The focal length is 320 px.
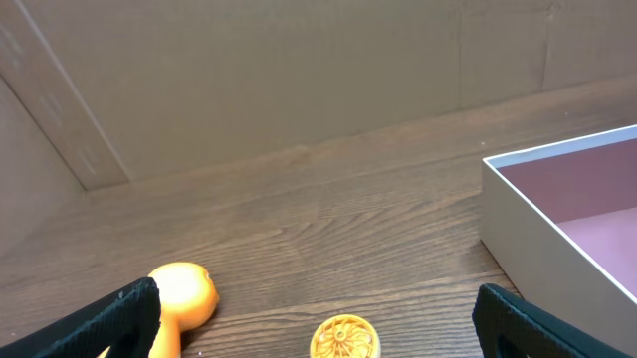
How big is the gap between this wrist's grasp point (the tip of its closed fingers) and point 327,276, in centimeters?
23.6

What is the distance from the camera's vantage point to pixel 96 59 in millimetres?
529

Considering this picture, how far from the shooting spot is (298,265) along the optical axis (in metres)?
0.345

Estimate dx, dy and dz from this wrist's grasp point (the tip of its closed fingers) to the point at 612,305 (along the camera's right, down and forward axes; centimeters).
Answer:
(15.0, 3.0, 6.8)

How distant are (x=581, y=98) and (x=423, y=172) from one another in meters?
0.323

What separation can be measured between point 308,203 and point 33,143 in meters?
0.540

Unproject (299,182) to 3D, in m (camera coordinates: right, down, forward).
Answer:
(-0.032, 0.004, 0.494)

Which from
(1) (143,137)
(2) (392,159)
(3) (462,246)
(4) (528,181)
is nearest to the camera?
(4) (528,181)

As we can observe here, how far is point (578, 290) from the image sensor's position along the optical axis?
0.187 metres

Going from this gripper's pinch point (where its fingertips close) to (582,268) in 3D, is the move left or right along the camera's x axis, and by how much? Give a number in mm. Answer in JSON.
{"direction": "right", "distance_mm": 148}

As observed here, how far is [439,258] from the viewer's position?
31.1 cm

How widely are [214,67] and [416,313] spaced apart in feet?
1.577

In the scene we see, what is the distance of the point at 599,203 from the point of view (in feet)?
0.977

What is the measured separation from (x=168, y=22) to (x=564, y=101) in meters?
0.652

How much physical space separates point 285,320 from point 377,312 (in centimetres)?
8.3

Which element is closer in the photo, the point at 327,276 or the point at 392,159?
the point at 327,276

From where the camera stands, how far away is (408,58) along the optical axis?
21.29 inches

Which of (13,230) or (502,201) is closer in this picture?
(502,201)

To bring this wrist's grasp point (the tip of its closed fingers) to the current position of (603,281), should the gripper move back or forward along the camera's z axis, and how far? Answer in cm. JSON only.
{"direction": "forward", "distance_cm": 7.0}

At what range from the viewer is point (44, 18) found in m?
0.497

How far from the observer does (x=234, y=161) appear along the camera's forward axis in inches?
24.49

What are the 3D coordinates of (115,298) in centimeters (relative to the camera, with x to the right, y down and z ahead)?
(-4.9, 2.9, 7.7)

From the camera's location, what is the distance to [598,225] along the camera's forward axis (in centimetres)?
29.7

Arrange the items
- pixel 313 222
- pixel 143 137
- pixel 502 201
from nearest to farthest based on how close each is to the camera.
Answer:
1. pixel 502 201
2. pixel 313 222
3. pixel 143 137

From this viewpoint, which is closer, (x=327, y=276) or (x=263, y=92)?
(x=327, y=276)

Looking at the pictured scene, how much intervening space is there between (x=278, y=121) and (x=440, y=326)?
0.440 metres

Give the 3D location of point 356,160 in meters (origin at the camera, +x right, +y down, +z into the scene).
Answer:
(0.058, -0.031, 0.513)
